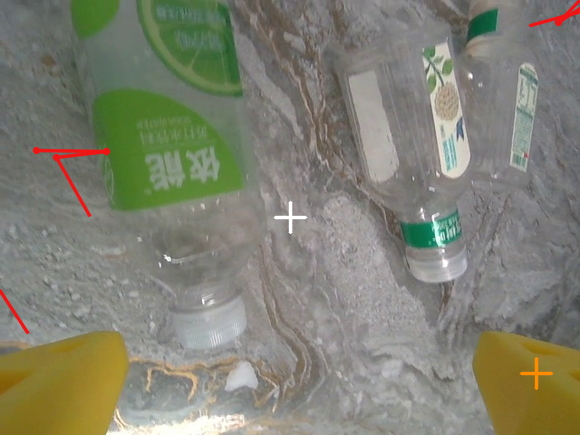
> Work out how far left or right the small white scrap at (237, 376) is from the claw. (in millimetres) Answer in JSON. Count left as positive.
{"left_mm": 35}
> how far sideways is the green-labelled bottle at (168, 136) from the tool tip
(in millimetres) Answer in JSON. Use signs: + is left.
{"left_mm": 46}
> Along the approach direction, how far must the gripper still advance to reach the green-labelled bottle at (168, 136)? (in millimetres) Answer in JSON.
{"result_mm": 54}
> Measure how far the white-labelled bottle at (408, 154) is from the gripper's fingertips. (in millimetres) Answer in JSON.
{"result_mm": 151}
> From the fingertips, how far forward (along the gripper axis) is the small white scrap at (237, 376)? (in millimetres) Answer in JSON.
{"result_mm": 78}
